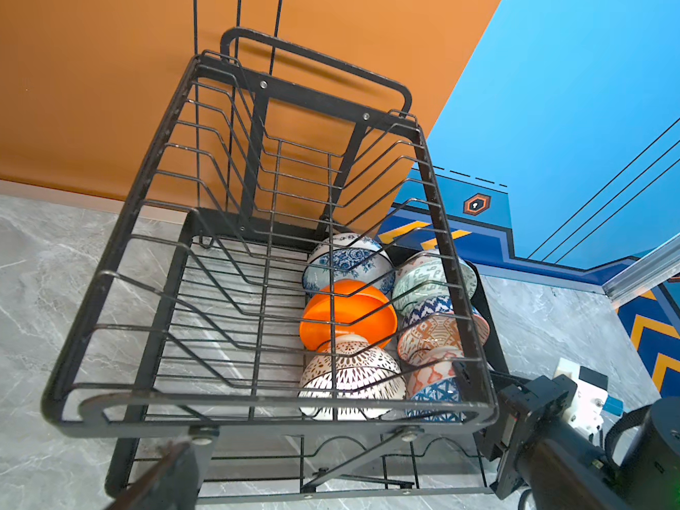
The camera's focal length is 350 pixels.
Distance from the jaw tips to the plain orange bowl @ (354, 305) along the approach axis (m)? The plain orange bowl @ (354, 305) is 0.271 metres ahead.
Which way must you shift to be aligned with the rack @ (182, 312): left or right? Left, that's it.
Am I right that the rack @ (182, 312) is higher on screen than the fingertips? Yes.
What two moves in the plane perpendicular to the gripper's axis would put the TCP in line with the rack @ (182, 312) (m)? The sideways and vertical offset from the gripper's axis to the rack @ (182, 312) is 0.213 metres to the left and 0.142 metres down.
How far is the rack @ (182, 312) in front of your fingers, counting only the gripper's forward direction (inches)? The rack @ (182, 312): 11.1 inches.
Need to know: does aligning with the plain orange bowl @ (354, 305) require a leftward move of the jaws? yes
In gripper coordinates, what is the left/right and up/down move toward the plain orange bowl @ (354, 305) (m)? The sideways and vertical offset from the gripper's axis to the plain orange bowl @ (354, 305) is 0.011 metres to the left and 0.127 metres down.
